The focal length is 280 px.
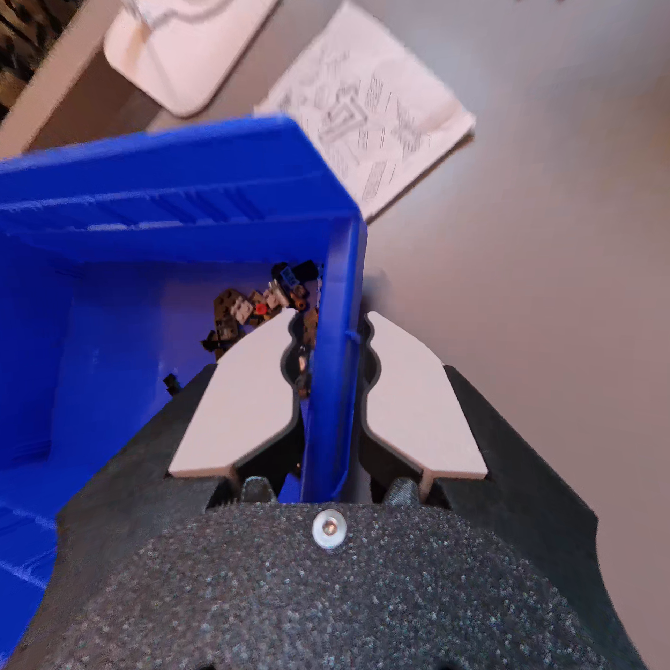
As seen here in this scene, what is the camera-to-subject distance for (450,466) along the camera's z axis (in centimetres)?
6.4

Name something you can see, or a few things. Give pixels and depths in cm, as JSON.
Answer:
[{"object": "blue bin", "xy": [145, 231], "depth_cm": 18.5}]

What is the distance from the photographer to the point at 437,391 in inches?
3.29

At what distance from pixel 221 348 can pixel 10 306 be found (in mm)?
187

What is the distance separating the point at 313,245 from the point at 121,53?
0.31 meters

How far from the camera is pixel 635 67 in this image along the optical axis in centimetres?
15.5

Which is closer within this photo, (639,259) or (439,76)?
(639,259)

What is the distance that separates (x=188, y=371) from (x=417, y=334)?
0.17 metres

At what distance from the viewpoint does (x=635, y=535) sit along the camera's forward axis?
0.14 m

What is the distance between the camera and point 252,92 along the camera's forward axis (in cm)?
23.1

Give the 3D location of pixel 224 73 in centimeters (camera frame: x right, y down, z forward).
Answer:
(-9.3, -22.0, 23.7)

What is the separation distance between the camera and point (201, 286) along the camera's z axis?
22.4cm

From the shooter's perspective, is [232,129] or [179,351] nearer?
[232,129]

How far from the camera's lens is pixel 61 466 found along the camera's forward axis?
242mm

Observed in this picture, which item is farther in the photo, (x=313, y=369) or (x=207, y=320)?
(x=207, y=320)

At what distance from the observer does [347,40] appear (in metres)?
0.20

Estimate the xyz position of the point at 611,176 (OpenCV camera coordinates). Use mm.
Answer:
(151, -87, 153)

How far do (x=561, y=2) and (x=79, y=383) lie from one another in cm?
44.7
